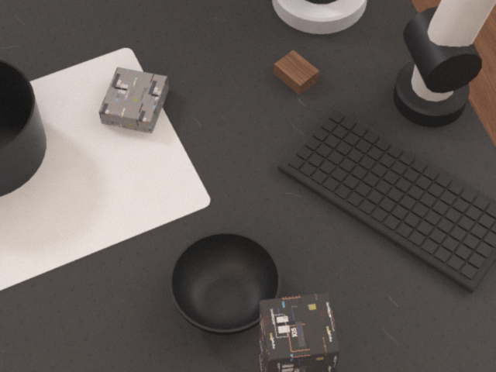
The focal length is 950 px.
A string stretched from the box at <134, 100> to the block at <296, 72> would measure 0.23 m.
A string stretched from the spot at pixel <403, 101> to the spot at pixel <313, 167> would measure 0.16 m.
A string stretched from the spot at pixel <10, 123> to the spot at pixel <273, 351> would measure 0.58 m.
